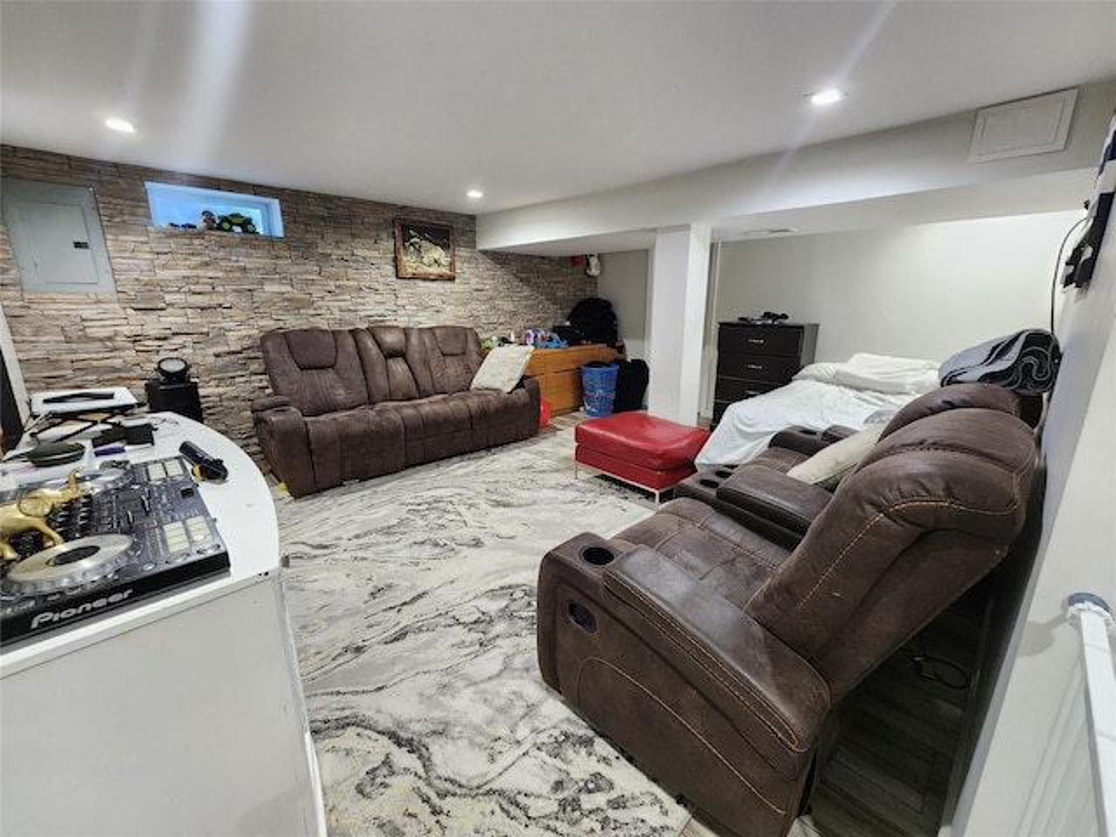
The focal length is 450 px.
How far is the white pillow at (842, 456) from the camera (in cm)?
180.1
